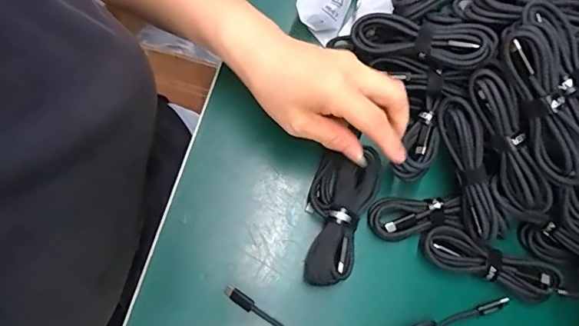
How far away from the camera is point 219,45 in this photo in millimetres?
345

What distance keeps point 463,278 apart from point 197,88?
2.104 feet

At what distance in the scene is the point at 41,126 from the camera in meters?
0.24

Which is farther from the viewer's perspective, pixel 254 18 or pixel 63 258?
pixel 254 18

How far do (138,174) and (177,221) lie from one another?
6.3 centimetres

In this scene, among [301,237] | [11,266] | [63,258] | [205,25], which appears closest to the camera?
[11,266]

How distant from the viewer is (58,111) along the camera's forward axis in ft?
0.81

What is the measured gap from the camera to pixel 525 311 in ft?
1.21

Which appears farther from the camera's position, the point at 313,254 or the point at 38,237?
the point at 313,254

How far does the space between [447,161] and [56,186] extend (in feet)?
0.98

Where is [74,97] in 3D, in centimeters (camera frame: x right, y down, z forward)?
(-12.1, -3.7, 25.8)

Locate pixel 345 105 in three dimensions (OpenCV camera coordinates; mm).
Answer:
(38, -39, 310)

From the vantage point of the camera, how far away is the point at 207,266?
0.37m

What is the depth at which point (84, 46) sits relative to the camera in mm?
266

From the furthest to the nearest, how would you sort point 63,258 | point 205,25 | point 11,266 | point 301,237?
1. point 301,237
2. point 205,25
3. point 63,258
4. point 11,266

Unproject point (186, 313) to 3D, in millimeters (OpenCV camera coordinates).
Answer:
(-82, 119, 362)

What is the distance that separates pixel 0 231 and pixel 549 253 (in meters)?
0.39

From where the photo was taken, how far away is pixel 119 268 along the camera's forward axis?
29.5cm

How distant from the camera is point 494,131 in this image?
335 millimetres

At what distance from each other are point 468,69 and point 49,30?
0.28 meters

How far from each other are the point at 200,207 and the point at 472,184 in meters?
0.22

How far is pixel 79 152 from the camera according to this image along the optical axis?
261mm
